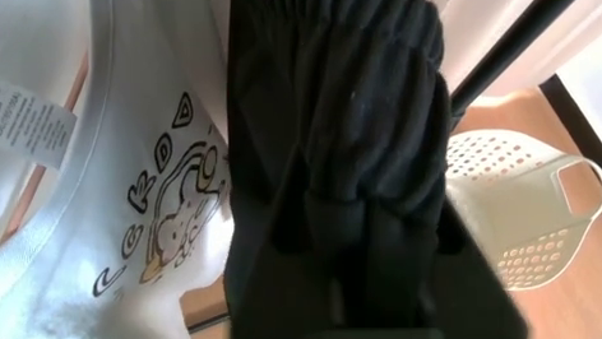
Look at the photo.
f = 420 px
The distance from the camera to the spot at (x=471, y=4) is 729 mm.
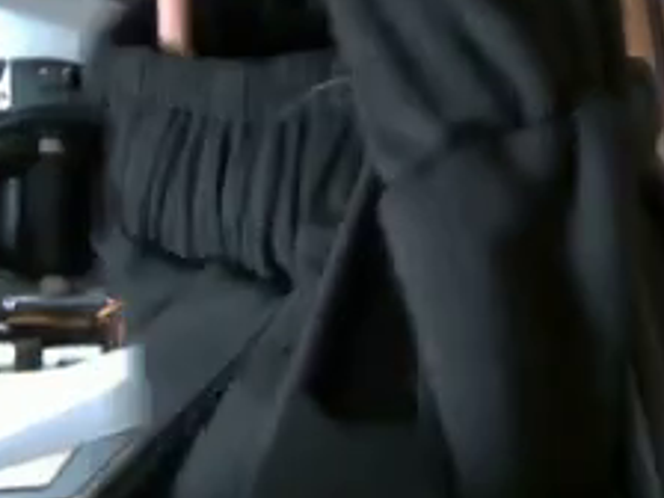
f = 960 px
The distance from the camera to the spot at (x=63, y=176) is 1059 mm.
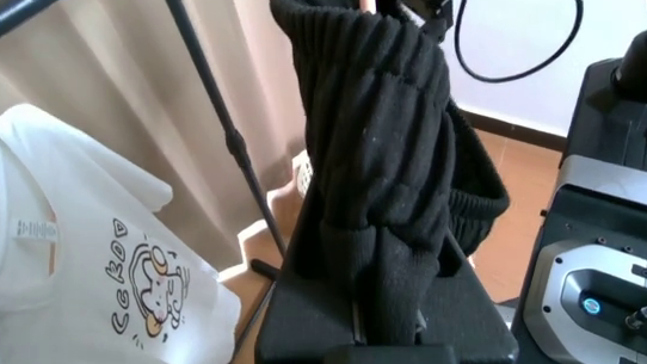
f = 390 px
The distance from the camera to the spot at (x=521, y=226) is 1485 mm.
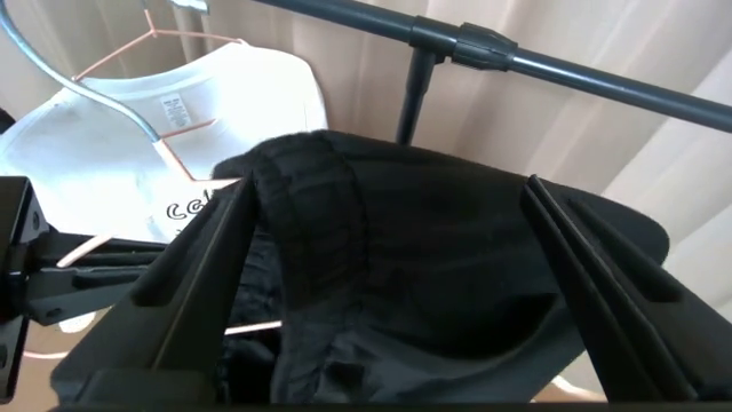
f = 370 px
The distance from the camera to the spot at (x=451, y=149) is 713 mm.
